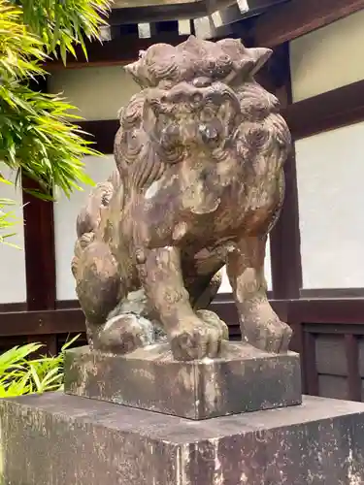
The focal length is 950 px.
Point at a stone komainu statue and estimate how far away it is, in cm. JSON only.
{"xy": [185, 206], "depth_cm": 254.8}
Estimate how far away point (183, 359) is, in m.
2.512
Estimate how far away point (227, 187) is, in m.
2.537
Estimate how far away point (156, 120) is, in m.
2.580
